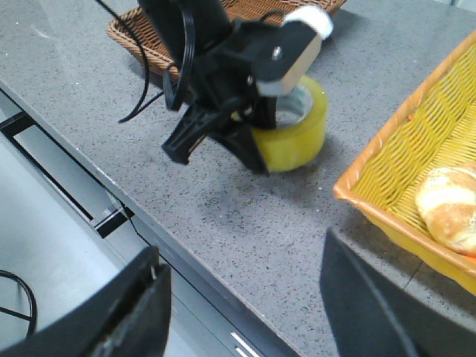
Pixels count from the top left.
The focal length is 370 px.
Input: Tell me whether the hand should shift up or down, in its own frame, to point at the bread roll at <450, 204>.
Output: down
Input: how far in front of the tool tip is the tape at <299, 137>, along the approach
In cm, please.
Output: 23.9 cm
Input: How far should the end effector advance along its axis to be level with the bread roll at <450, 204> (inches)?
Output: 7.3 in
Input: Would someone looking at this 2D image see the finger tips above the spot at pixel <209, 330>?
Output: yes
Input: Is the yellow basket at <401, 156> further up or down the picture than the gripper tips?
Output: up
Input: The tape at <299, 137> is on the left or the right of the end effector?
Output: right
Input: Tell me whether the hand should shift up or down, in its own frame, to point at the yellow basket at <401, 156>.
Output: down
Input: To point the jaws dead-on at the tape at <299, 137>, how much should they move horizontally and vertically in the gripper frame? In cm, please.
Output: 5.6 cm to the right; 2.2 cm down
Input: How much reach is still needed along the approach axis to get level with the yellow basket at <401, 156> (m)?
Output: 0.256 m
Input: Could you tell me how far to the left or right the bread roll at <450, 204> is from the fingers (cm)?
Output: 17.6 cm to the right
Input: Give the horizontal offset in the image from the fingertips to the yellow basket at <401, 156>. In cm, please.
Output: 16.3 cm to the right
